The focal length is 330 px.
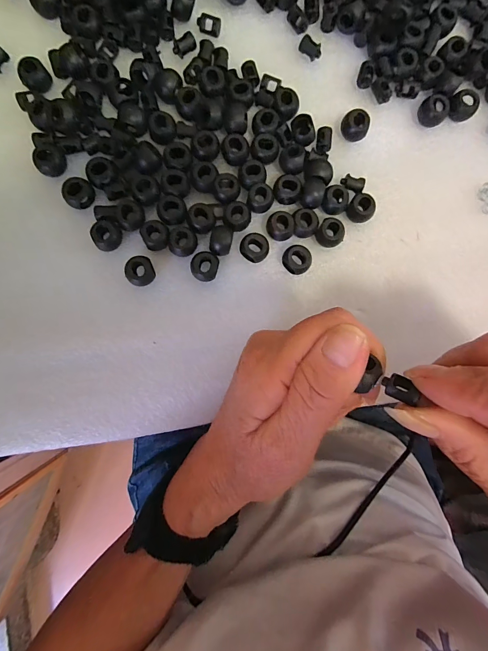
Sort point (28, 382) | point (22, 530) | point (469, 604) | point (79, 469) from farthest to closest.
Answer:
1. point (79, 469)
2. point (22, 530)
3. point (469, 604)
4. point (28, 382)

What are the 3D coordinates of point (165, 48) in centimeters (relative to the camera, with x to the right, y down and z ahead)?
(-5.0, -17.7, 20.9)

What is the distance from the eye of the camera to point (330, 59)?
216 millimetres

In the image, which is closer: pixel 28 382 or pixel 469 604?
pixel 28 382

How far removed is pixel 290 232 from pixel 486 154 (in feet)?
0.478

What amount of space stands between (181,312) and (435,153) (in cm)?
19.9

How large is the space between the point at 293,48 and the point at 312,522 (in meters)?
0.341

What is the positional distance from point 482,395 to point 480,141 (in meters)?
0.203

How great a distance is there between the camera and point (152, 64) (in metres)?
0.199

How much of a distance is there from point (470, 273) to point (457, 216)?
0.126 ft

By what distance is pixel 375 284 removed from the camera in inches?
8.30

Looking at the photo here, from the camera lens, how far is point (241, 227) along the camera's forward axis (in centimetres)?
20.2

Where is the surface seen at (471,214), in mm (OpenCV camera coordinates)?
(150, -73, 216)

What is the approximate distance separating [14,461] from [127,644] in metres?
0.500

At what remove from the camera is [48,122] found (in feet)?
0.633

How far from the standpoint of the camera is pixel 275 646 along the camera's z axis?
0.188m

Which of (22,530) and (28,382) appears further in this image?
(22,530)

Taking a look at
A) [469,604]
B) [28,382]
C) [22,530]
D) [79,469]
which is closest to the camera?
[28,382]

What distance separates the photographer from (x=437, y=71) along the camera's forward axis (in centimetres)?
20.8

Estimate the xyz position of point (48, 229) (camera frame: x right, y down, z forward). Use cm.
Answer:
(-11.9, -5.8, 19.8)

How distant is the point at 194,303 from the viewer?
0.674ft

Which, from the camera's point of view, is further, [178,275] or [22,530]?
[22,530]

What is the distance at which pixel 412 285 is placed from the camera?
0.211 metres
